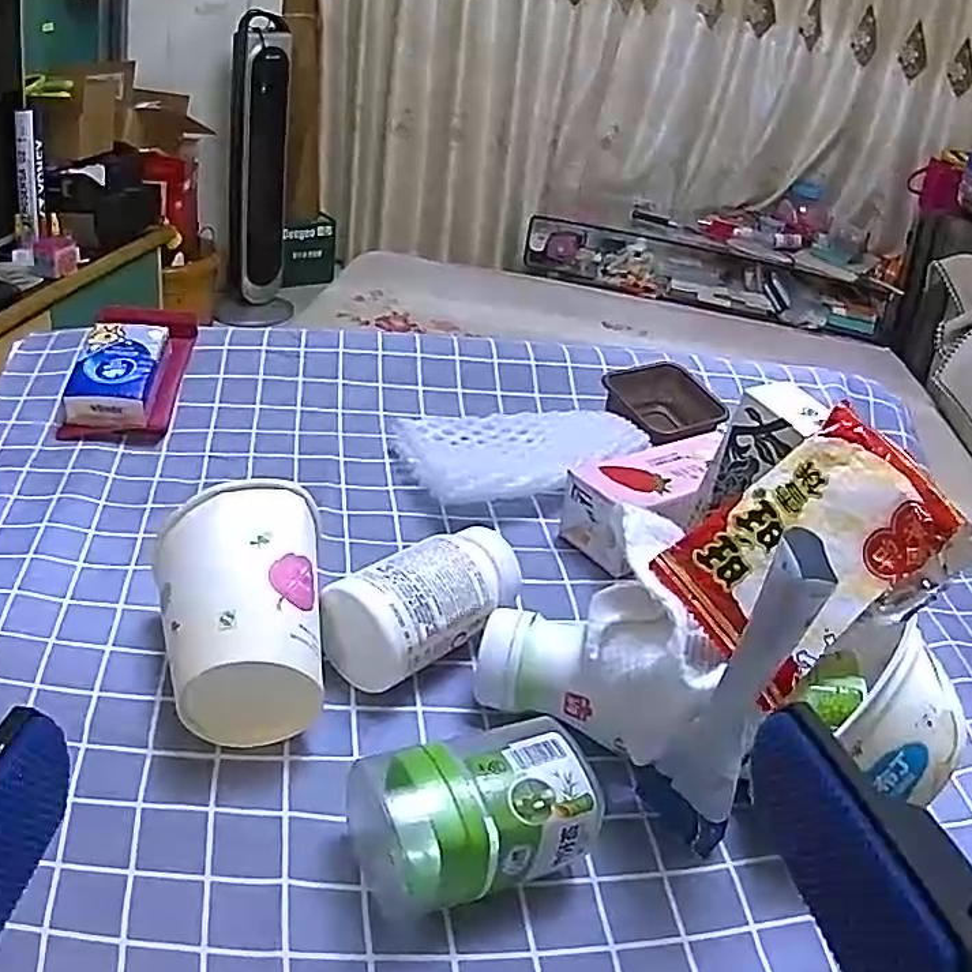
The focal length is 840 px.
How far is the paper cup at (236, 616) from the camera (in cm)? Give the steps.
True span ≈ 10.3 cm
Endpoints: (230, 483), (243, 747)
Span in the image = √((243 - 230)² + (747 - 483)²) = 264 px
Distance from the camera = focal length × true span / span in the image = 840 × 10.3 / 264 = 32.8 cm
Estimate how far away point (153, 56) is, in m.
2.281
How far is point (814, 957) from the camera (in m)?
0.233
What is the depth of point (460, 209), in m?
2.937
